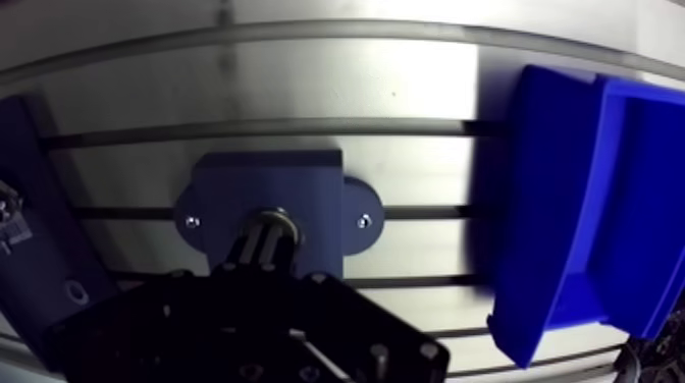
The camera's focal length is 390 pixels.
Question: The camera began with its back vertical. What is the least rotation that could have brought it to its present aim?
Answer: 65°.

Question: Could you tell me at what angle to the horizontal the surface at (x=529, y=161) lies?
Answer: 90°.

